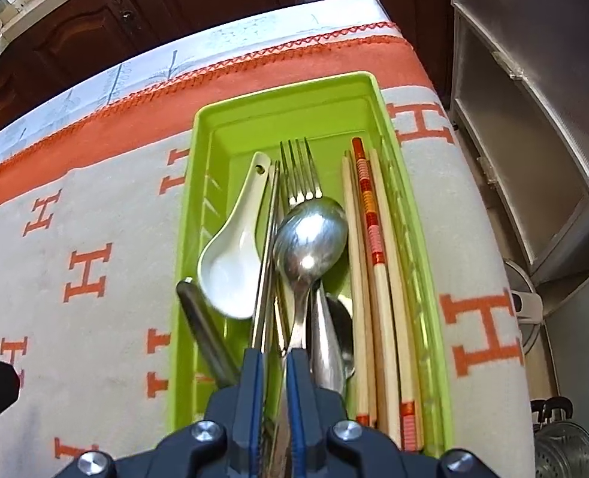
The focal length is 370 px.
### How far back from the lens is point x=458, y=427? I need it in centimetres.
Around 15.0 cm.

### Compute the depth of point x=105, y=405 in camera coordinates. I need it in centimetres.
Around 19.4 cm.

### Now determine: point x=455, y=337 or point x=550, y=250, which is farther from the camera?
Point x=550, y=250.

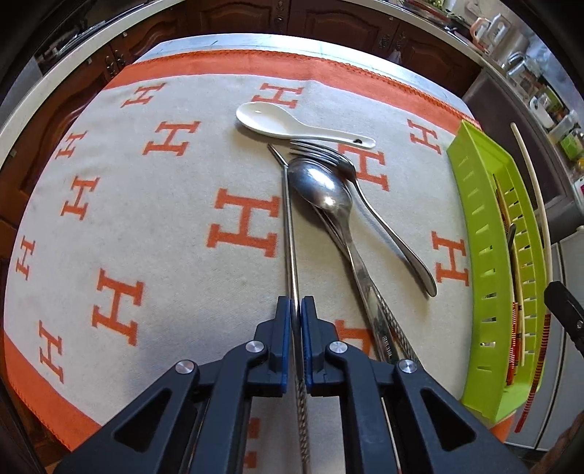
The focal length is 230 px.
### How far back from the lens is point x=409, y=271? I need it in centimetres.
Around 15.1 cm.

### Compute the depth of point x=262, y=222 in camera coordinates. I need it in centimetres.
Around 14.9 cm.

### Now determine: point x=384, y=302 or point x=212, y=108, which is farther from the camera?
Point x=212, y=108.

